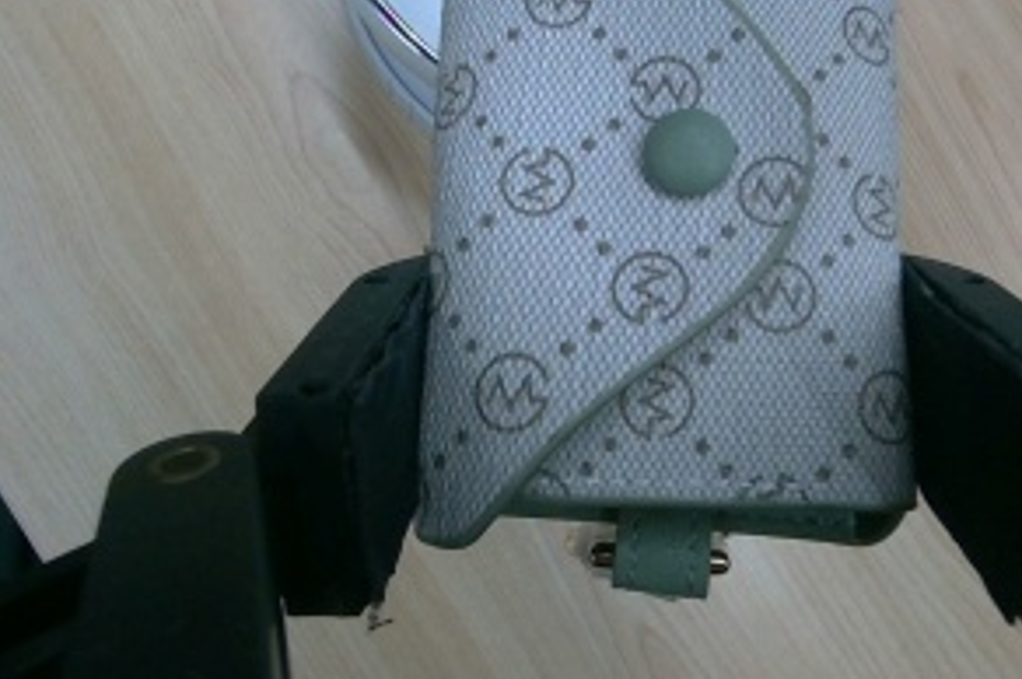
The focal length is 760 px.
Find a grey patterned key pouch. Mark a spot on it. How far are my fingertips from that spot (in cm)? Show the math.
Where the fingertips would meet: at (660, 317), depth: about 11.2 cm
Grey patterned key pouch: at (666, 190), depth: about 8.4 cm
Ahead = object depth - fingertip depth = 8.4 - 11.2 = -2.8 cm
Right of the fingertips: about -0.2 cm
Down from the fingertips: about -1.6 cm
Distance = sqrt(ahead^2 + right^2 + down^2) = sqrt((-2.8)^2 + (-0.2)^2 + (-1.6)^2) = 3.2 cm
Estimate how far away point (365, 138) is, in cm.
25.0
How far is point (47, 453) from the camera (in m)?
0.22
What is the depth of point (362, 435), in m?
0.07
